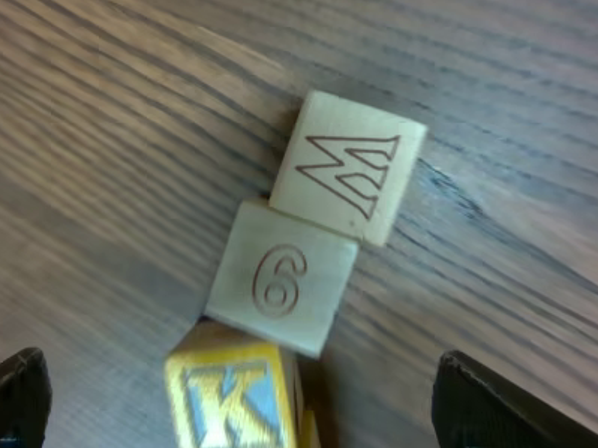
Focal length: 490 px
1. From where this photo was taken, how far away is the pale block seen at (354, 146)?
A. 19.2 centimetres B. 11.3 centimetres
B. 11.3 centimetres
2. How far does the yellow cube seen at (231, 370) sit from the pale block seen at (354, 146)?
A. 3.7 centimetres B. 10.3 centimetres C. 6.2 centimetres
C. 6.2 centimetres
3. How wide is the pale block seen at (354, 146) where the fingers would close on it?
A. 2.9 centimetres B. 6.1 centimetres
A. 2.9 centimetres
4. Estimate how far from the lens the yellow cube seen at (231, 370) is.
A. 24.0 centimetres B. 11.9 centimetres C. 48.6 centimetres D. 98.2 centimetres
B. 11.9 centimetres
